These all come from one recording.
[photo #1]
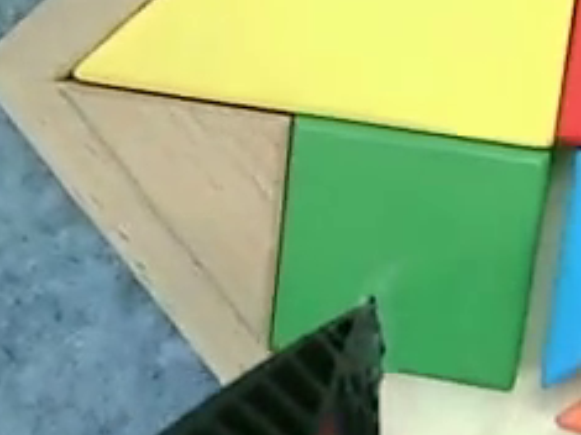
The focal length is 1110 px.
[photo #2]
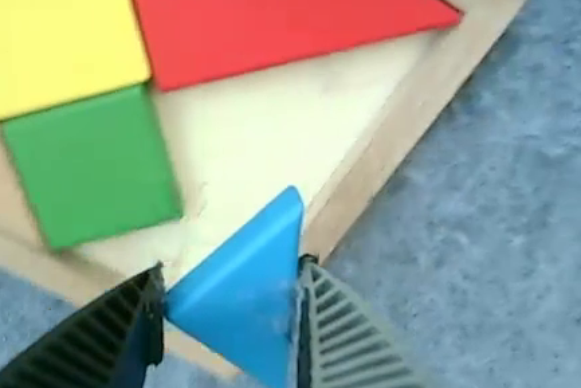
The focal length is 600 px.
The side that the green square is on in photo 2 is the left.
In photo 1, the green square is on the right.
